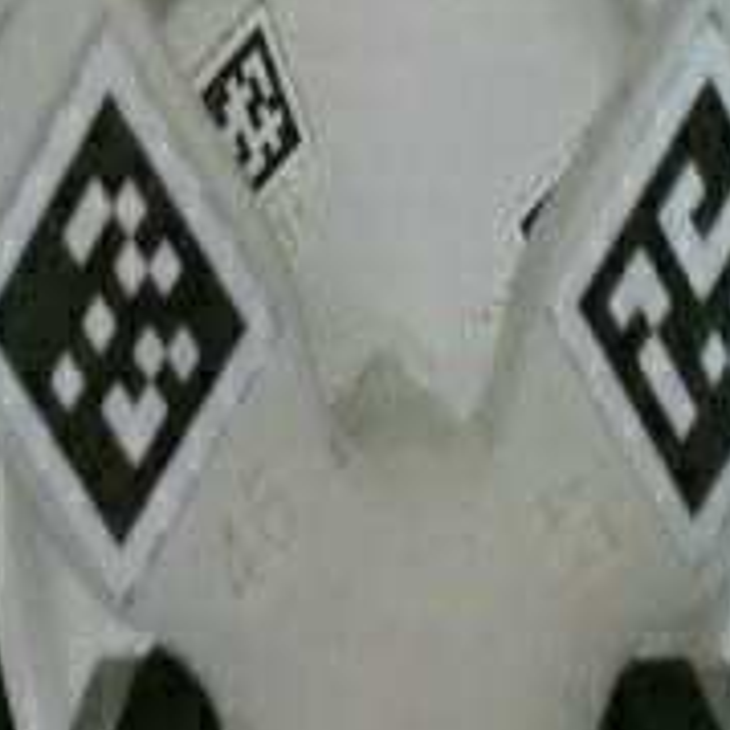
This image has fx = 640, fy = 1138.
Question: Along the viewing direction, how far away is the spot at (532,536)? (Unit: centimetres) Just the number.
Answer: 6.7

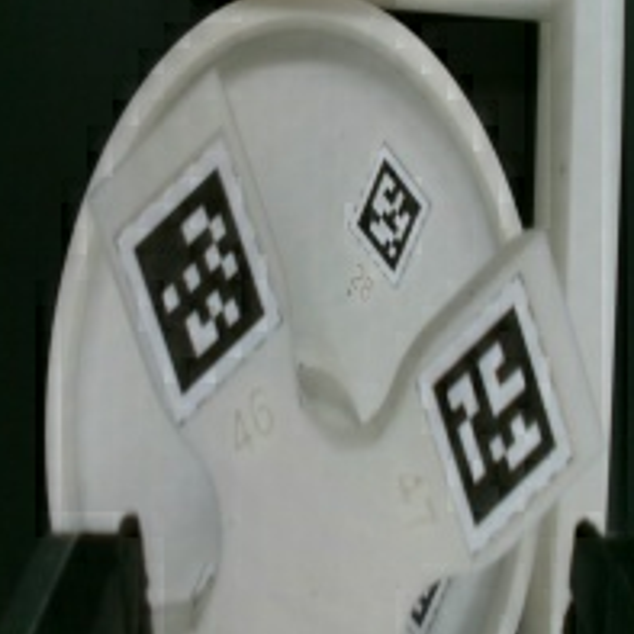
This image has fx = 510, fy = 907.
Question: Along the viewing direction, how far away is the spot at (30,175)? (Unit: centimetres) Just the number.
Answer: 21.4

